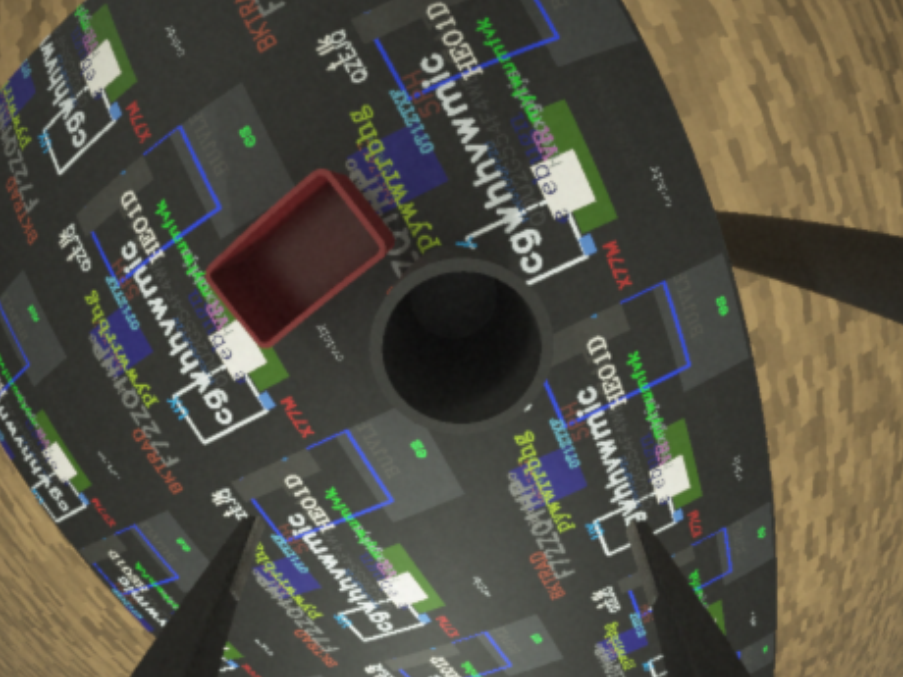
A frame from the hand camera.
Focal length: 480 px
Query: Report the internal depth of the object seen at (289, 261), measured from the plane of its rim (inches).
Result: 1.9
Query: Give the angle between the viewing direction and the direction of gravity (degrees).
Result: 16
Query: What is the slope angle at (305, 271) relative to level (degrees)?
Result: 0
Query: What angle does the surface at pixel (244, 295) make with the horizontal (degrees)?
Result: 90
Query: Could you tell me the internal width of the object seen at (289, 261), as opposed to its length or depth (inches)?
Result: 1.9
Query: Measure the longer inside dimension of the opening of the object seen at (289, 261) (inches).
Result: 3.2
